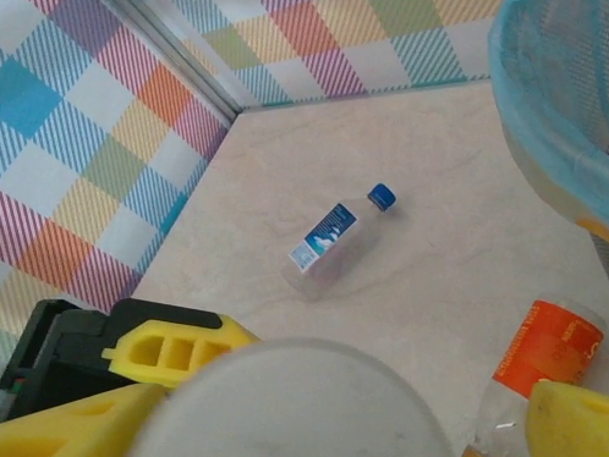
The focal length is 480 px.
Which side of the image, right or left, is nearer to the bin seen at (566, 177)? right
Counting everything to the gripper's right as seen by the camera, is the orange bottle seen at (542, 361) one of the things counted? yes
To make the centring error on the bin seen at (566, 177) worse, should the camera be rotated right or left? left
